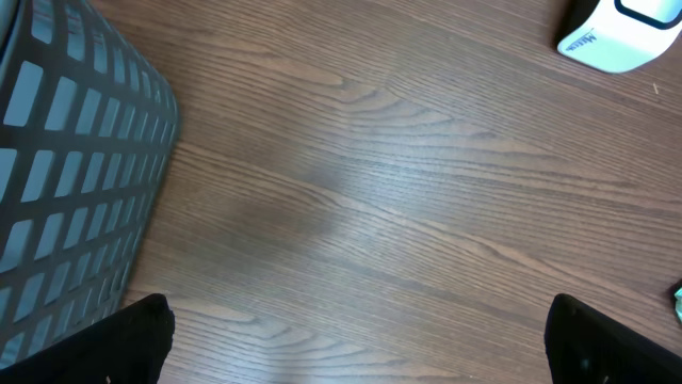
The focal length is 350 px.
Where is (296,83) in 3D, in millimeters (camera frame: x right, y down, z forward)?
(-50, -119, 379)

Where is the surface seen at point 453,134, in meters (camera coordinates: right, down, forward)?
(0.127, -0.066, 0.394)

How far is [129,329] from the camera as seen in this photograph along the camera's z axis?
7.8 cm

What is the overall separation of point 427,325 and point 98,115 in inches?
14.83

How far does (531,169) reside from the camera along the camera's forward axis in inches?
15.86

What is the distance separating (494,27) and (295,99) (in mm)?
241

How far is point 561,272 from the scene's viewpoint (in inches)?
16.27

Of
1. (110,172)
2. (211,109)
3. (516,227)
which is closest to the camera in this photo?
(110,172)

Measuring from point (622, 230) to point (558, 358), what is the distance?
0.432m

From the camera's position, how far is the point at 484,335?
0.412 meters

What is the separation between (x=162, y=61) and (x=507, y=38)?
38.4cm

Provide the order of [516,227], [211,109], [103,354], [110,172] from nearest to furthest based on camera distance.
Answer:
[103,354] → [110,172] → [211,109] → [516,227]

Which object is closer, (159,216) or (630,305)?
(159,216)

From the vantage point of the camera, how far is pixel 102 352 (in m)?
0.069

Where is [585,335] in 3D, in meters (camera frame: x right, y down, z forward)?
(0.056, 0.033, 0.079)

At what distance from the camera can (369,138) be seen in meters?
0.388

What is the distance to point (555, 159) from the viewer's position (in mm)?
404

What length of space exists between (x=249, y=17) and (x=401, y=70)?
0.174 m

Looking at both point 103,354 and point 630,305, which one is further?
point 630,305

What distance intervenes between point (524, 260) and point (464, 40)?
0.266m

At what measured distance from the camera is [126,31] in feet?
1.191

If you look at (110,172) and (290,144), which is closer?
(110,172)

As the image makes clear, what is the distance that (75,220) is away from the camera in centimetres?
21.0
